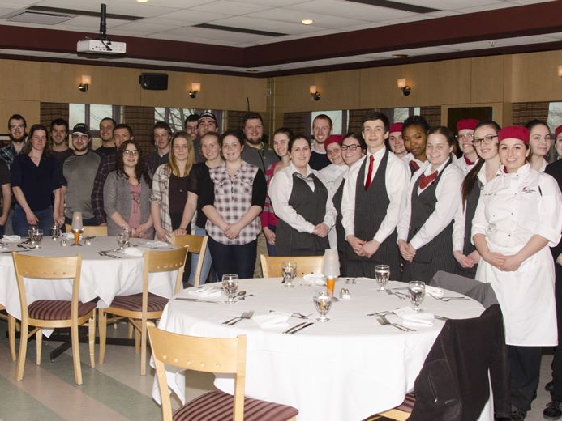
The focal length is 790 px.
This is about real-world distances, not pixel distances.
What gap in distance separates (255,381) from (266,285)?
1.03 metres

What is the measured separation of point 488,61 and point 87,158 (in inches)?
281

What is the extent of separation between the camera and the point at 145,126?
13983 millimetres

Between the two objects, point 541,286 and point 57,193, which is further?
point 57,193

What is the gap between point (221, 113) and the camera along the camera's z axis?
1510cm

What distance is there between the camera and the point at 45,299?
5.13 meters

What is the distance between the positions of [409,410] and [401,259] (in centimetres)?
228

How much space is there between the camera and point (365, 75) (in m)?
13.7

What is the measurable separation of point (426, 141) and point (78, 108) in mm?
9176

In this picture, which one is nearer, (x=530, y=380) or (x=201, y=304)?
(x=201, y=304)

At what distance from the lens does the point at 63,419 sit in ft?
13.8

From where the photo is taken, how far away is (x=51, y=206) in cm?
743

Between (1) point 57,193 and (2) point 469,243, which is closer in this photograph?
(2) point 469,243

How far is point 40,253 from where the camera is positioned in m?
5.17

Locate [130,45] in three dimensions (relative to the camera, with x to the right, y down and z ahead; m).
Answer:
(-2.11, -2.32, 10.94)

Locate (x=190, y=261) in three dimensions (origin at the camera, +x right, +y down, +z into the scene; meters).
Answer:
(-0.77, 0.43, 6.62)

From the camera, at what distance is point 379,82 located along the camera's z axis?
531 inches

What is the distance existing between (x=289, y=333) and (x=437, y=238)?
7.14 feet

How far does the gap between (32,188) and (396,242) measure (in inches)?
147

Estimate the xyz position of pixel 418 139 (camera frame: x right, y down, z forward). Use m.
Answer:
(0.91, -0.48, 5.40)

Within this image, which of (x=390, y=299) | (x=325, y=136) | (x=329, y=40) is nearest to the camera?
(x=390, y=299)

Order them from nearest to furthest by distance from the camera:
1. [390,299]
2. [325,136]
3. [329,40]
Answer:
[390,299], [325,136], [329,40]

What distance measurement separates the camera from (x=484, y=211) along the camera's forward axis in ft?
14.8
